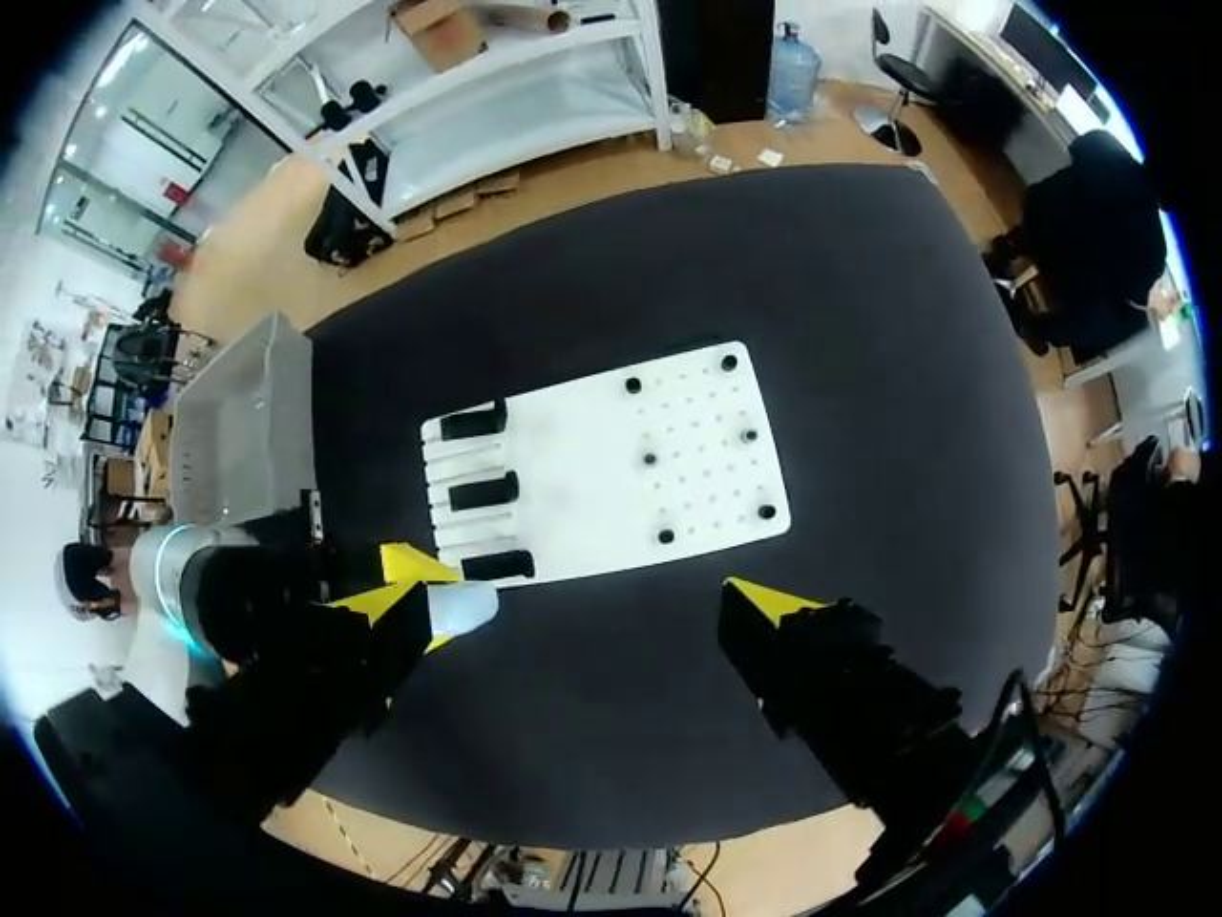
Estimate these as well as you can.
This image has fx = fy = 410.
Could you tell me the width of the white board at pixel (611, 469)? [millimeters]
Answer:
Looks like 159 millimeters.
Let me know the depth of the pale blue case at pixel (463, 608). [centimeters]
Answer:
16.4 centimeters from the camera.
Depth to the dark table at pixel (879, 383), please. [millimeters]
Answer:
Around 286 millimeters.
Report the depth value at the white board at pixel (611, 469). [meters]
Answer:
Roughly 0.318 meters from the viewpoint.
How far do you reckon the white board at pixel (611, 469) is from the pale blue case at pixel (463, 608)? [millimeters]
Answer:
It's about 179 millimeters.
